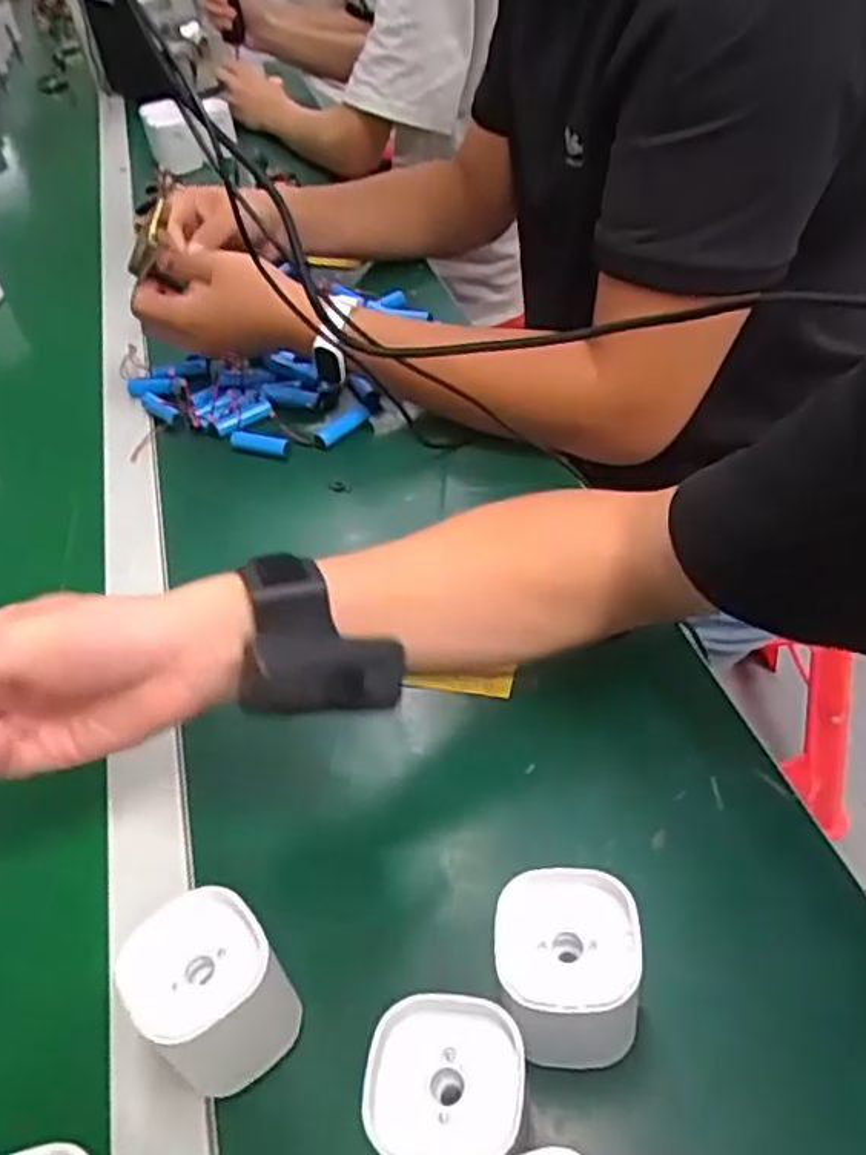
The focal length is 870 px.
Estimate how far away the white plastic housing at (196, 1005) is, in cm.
36.1
